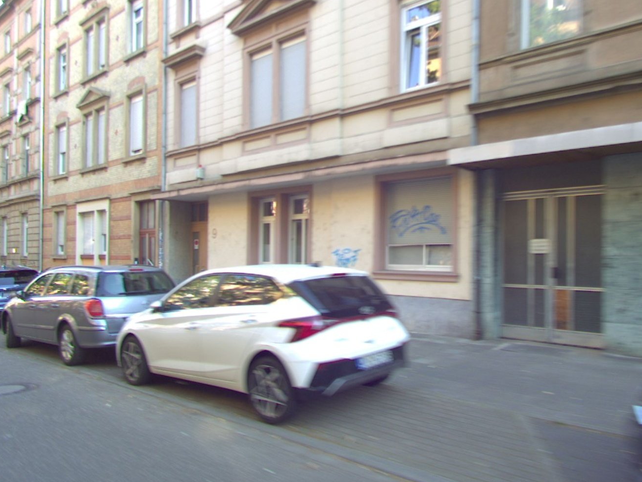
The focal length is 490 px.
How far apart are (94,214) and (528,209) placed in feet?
55.7

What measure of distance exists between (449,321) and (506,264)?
148cm

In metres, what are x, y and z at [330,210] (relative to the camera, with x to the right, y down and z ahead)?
(0.24, -0.69, 11.42)

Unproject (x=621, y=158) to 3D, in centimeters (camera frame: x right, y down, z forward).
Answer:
(454, -121, 705)

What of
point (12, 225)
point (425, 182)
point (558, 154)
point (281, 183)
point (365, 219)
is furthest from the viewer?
point (12, 225)

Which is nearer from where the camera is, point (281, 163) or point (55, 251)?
point (281, 163)

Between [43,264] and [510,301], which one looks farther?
[43,264]

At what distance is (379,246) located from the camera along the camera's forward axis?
10280 mm

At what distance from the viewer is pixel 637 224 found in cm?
689

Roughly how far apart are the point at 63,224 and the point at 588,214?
21800 mm

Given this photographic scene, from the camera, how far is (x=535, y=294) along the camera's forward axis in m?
8.25

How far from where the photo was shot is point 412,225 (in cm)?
1000

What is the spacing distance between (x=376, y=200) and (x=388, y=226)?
60cm

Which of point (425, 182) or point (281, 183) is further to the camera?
point (281, 183)

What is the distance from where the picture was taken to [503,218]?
865 cm

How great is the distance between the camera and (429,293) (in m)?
9.33

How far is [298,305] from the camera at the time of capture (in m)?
4.58

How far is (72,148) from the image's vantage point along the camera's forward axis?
2195cm

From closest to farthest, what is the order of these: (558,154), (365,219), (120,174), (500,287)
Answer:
(558,154), (500,287), (365,219), (120,174)

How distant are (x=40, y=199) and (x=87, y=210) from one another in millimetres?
5251

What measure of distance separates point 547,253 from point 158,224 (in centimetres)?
1255

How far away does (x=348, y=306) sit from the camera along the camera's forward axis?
186 inches

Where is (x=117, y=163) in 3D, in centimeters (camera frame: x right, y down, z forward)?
(-743, -277, 1888)
